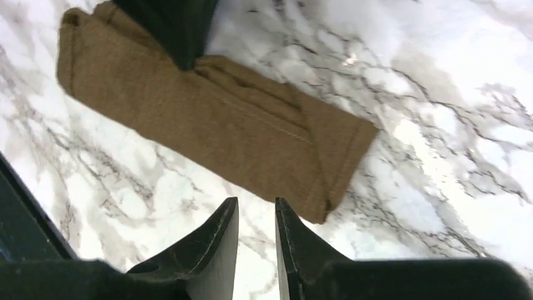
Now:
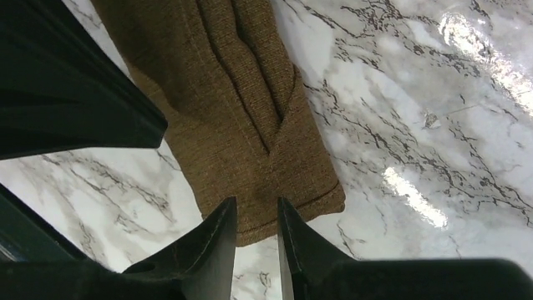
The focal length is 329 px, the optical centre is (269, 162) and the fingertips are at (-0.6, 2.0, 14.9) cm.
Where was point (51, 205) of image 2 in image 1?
[45, 184]
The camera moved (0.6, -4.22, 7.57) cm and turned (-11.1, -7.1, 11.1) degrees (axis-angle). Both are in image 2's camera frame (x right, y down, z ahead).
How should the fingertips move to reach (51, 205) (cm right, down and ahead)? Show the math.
In image 1: (45, 184)
Lens distortion: small
Without the rotation = (45, 184) rotated by (11.1, 7.1, -11.1) degrees = (103, 157)
Disparity in x = 103 − 51 = 52 px
Pixels from centre = 103 − 269 = -166 px
Depth = (focal length × move right − pixels from centre × move ahead) / disparity = (329 × 0.6 − (-166) × 7.57) / 52 = (197.4 − (-1256.62)) / 52 = 1454.02 / 52 = 28.0 cm
Right of the camera ≈ -18.8 cm
Down from the camera ≈ 3.8 cm
From the fingertips = (right, down, depth) − fingertips = (-18.8, 3.8, 28.0) − (-0.6, 2.0, 14.9) = (-18.2, 1.8, 13.1) cm
Would closing now pinch that exact spot? no
